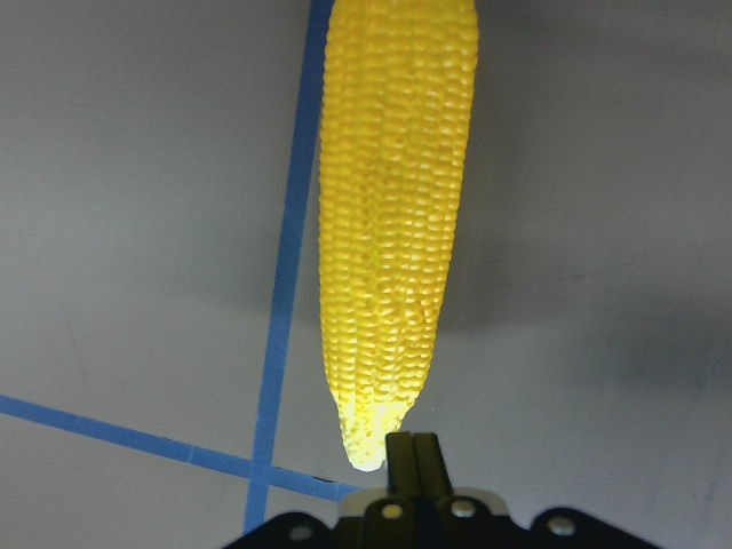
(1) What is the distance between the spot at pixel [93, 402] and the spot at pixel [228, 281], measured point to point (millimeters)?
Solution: 96 mm.
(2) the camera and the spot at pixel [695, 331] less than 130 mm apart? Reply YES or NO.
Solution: NO.
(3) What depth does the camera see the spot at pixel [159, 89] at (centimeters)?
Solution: 22.7 cm.
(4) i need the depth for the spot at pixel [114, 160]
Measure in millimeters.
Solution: 236 mm.
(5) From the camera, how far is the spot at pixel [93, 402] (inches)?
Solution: 10.2 in.
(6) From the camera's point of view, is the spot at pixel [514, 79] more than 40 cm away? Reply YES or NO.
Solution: NO.
